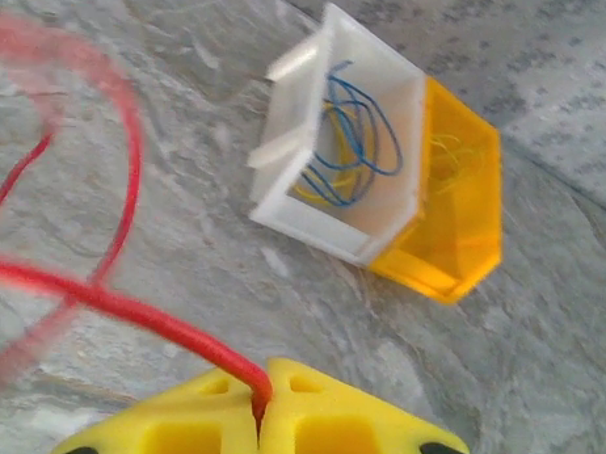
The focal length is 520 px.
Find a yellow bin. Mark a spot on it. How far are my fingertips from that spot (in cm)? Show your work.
Where the fingertips would meet: pixel (252, 390), depth ~ 9.3 cm
Yellow bin: pixel (444, 253), depth ~ 51.5 cm
Ahead = object depth - fingertip depth = 51.5 - 9.3 = 42.2 cm
Right of the fingertips ~ 19.8 cm
Down from the fingertips ~ 2.3 cm
Total distance = sqrt(ahead**2 + right**2 + down**2) = sqrt(42.2**2 + 19.8**2 + 2.3**2) = 46.7 cm
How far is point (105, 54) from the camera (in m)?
0.38
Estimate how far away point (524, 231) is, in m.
0.66
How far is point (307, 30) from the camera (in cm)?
51.3
